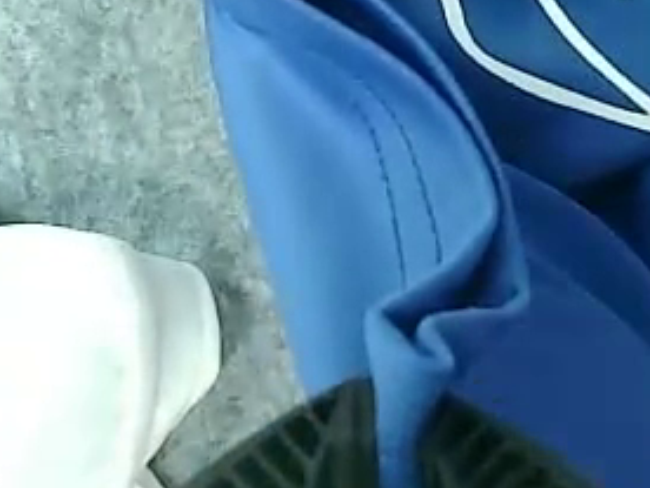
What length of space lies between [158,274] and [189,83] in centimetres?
5.1

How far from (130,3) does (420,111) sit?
0.143 meters

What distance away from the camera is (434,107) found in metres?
0.150

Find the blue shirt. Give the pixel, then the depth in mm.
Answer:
[644,140], 211 mm

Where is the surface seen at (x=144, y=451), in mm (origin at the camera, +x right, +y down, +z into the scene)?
(-41, 47, 250)

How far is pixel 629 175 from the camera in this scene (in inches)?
8.53

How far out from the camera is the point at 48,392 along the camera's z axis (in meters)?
0.231

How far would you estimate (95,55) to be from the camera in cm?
27.5

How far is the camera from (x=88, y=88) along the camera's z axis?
27.6 cm

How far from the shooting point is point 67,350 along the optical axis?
23.4 centimetres

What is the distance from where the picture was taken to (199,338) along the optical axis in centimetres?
25.1

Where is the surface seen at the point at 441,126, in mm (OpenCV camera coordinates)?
(16, -17, 150)

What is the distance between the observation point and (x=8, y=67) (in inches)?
10.99
